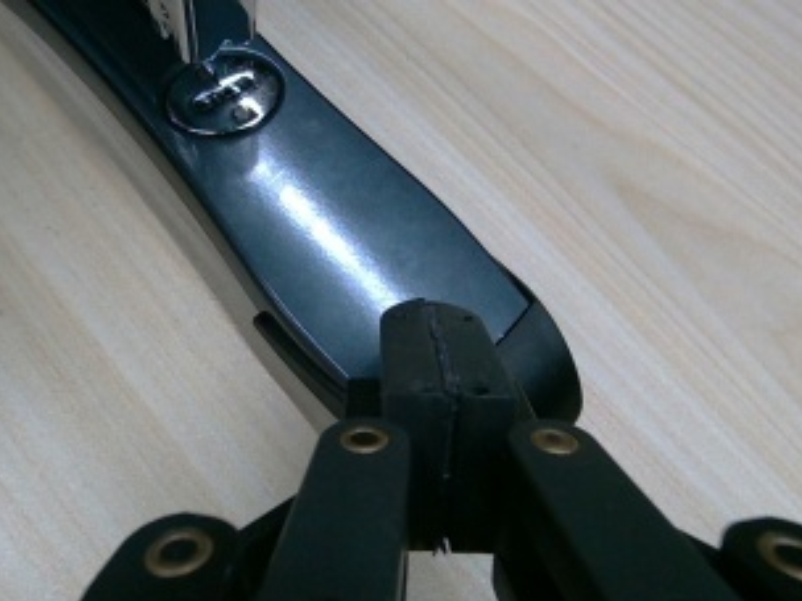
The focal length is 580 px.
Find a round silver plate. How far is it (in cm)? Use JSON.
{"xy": [228, 90], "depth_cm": 13.2}
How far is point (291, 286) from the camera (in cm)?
11.8
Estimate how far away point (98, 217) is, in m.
0.131
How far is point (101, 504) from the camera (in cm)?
10.8
